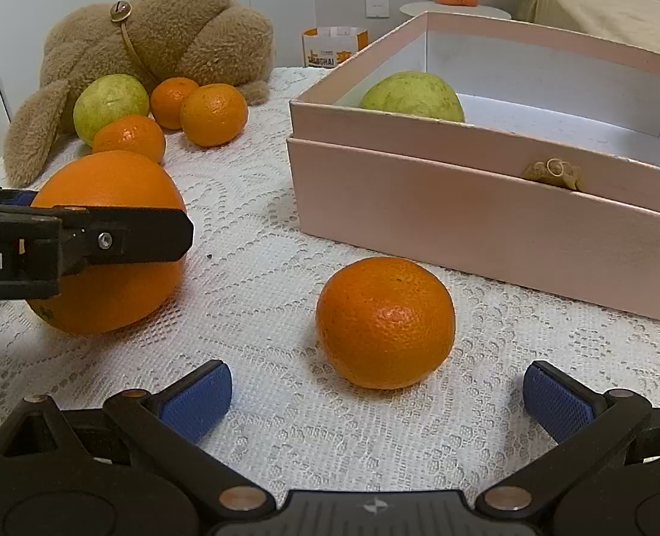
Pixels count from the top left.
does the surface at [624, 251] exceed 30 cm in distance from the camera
no
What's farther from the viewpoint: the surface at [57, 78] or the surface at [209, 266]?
the surface at [57, 78]
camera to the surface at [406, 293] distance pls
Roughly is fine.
approximately 13 cm
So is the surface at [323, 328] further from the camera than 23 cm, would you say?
no
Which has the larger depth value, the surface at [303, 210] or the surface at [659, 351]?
the surface at [303, 210]
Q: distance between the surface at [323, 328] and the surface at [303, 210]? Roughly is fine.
approximately 8 cm
